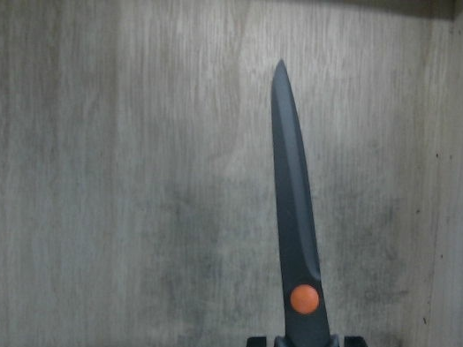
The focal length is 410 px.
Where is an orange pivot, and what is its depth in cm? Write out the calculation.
Pixel: (303, 299)
Opposite edges: (304, 284), (304, 314)
Size in the image = 314 − 284 = 30 px
True size ≈ 1.0 cm
Depth = focal length × true size ÷ size in the image = 410 × 1.0 ÷ 30 = 13.7 cm
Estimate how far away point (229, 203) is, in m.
0.19
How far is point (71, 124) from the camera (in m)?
0.17
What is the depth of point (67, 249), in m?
0.18
